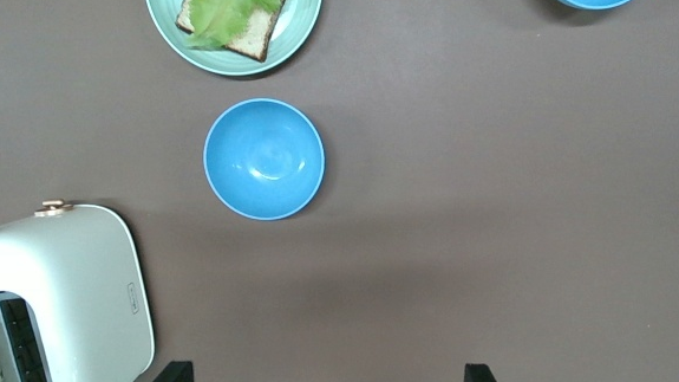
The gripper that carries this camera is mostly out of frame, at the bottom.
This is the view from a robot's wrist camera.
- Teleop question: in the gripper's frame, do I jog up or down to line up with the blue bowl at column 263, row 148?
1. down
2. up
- 2
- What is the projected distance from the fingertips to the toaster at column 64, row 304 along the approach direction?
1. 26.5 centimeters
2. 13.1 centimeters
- 1
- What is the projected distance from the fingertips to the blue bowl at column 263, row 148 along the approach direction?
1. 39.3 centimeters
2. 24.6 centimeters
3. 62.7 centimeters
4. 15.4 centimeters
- 1
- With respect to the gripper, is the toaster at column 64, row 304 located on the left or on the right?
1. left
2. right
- 1
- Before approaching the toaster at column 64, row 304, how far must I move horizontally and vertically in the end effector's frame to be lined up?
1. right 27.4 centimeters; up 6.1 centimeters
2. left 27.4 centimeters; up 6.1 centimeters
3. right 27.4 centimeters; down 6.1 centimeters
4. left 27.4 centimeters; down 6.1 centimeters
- 4
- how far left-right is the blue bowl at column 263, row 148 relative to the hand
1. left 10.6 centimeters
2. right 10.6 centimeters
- 1
